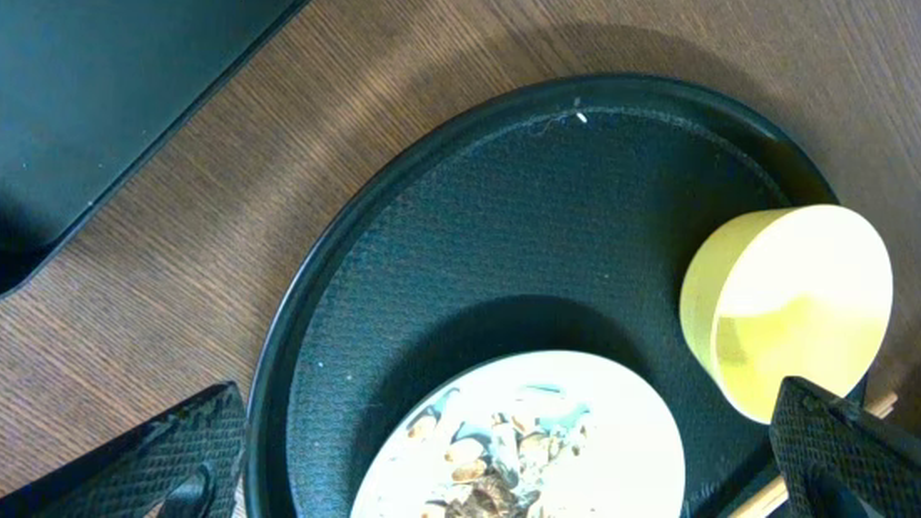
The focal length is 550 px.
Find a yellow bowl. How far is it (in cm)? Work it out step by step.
Pixel: (786, 293)
Edges: (687, 343), (890, 270)
Size in the image = sqrt((890 - 687)^2 + (343 - 270)^2) = 216 px
True size: about 11.6 cm
Depth = focal length * true size / size in the image = 550 * 11.6 / 216 = 29.5 cm
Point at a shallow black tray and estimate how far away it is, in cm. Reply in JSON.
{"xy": [132, 5], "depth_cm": 20.8}
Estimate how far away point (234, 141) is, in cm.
23.0
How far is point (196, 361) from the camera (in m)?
0.239
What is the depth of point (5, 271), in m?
0.202
